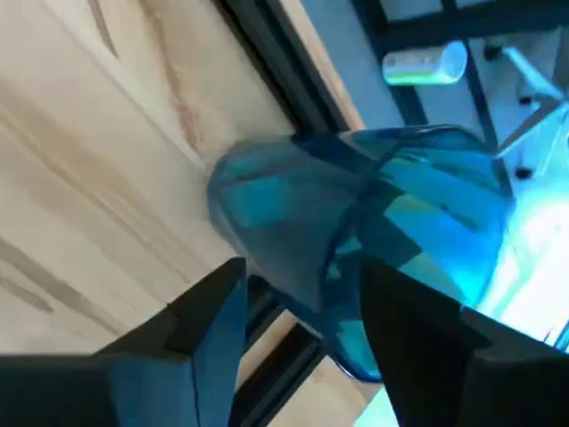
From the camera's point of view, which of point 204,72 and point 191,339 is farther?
point 204,72

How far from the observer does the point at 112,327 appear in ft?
0.646

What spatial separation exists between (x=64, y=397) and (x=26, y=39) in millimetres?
171

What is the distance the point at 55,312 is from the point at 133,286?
3.8 centimetres

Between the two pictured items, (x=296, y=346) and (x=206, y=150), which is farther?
(x=296, y=346)

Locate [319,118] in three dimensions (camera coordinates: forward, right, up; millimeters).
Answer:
(225, 20, 56)

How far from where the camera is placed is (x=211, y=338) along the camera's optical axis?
0.065 metres

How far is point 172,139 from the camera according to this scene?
0.195 metres

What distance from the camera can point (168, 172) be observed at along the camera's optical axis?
0.198 metres

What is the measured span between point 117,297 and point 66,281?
0.026 m

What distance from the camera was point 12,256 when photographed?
165 mm

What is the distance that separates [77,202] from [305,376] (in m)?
0.182

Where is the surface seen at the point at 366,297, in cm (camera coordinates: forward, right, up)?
(9.8, 2.1, -2.1)

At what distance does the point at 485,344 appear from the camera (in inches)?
2.43

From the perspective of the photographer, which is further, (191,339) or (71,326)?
(71,326)

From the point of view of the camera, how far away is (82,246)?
0.182 m

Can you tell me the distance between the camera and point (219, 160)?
0.690ft

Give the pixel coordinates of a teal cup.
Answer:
(365, 225)
